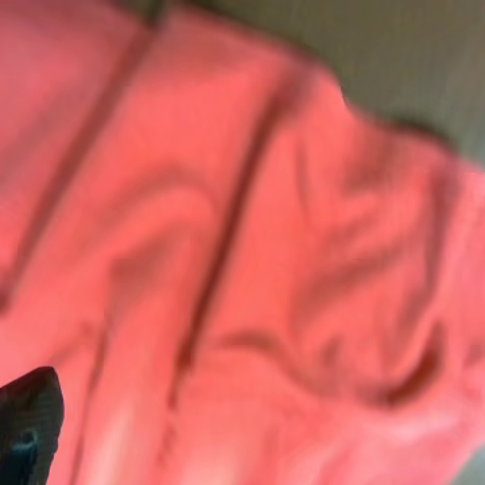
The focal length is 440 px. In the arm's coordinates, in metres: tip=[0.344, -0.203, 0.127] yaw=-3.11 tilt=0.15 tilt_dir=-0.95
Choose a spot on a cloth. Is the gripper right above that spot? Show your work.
Cloth: pixel (143, 221)
Where the gripper would land: (296, 229)
Error right in the picture ≈ -0.081 m
Error up in the picture ≈ 0.003 m
Picture right, in the arm's axes = (cos(yaw), sin(yaw)) = (cos(-3.11), sin(-3.11)) = (-1.000, -0.032)
Picture up, in the arm's axes = (-sin(yaw), cos(yaw)) = (0.032, -1.000)
Move = error right · picture right + error up · picture up = -0.081 · (-1.000, -0.032) + 0.003 · (0.032, -1.000) = (0.081, 0.000) m
Target = tip + move = (0.344, -0.203) + (0.081, 0.000) = (0.425, -0.203) m
Distance to move = √(0.081² + 0.000²) = 0.081 m
Lined up (within 0.02 m)? 0.081 ≥ 0.02, so no
